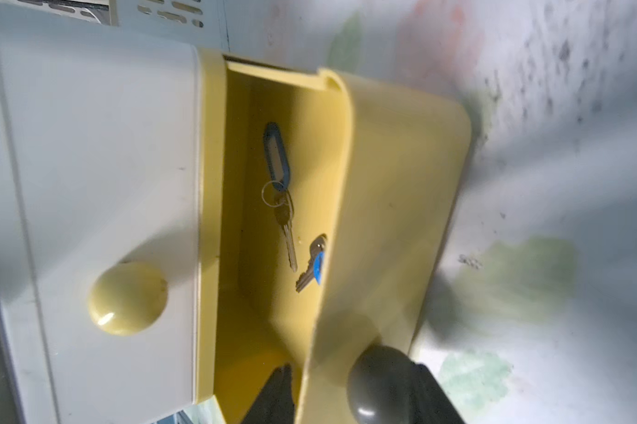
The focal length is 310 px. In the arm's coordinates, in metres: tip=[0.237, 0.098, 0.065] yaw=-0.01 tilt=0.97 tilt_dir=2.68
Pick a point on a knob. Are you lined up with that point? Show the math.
Knob: pixel (378, 393)
Going straight down, the gripper lands at: (402, 350)
Gap right in the picture ~ 0.000 m
Gap up in the picture ~ -0.011 m
Picture right, in the arm's axes = (cos(yaw), sin(yaw)) = (cos(-0.01), sin(-0.01)) = (1.000, -0.010)
Picture up, in the arm's axes = (-sin(yaw), cos(yaw)) = (0.010, 1.000)
Move = gap right * picture right + gap up * picture up = 0.000 * (1.000, -0.010) + (-0.011) * (0.010, 1.000) = (0.000, -0.011) m
Target = tip + move = (0.237, 0.098) + (0.000, -0.011) = (0.237, 0.087) m
Distance to move = sqrt(0.000**2 + (-0.011)**2) = 0.011 m
Lined up (within 0.02 m)? 0.011 < 0.02, so yes
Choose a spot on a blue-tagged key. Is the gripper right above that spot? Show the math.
Blue-tagged key: pixel (277, 165)
Going straight down, the gripper lands at: (402, 350)
Gap right in the picture ~ -0.138 m
Gap up in the picture ~ 0.063 m
Picture right, in the arm's axes = (cos(yaw), sin(yaw)) = (cos(-0.01), sin(-0.01)) = (1.000, -0.010)
Picture up, in the arm's axes = (-sin(yaw), cos(yaw)) = (0.010, 1.000)
Move = gap right * picture right + gap up * picture up = -0.138 * (1.000, -0.010) + 0.063 * (0.010, 1.000) = (-0.137, 0.064) m
Target = tip + move = (0.237, 0.098) + (-0.137, 0.064) = (0.100, 0.162) m
Distance to move = sqrt((-0.137)**2 + 0.064**2) = 0.151 m
Lined up (within 0.02 m)? 0.151 >= 0.02, so no
